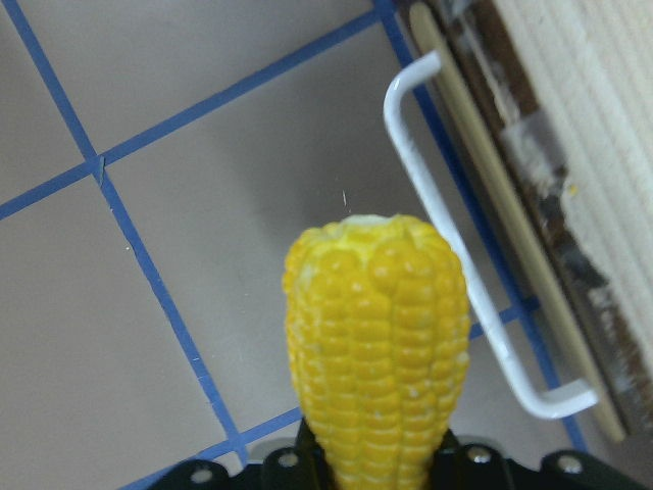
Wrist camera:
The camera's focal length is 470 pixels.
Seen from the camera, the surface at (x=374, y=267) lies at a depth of 106 mm.
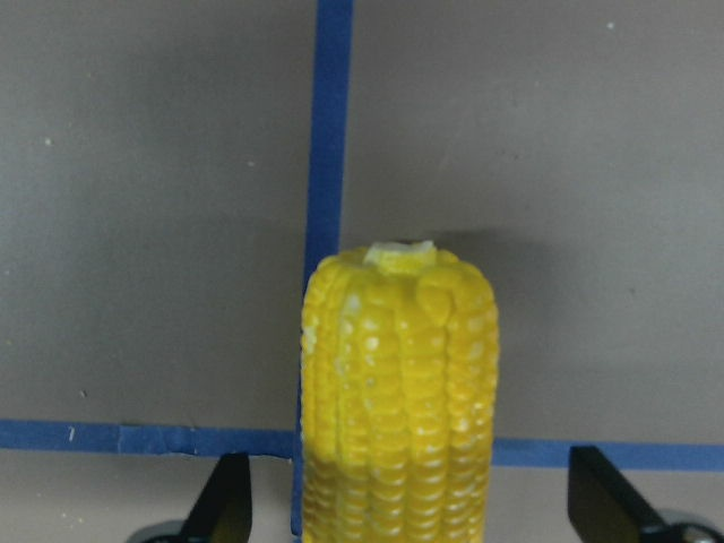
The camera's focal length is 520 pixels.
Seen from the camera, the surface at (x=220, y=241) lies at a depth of 154 mm.
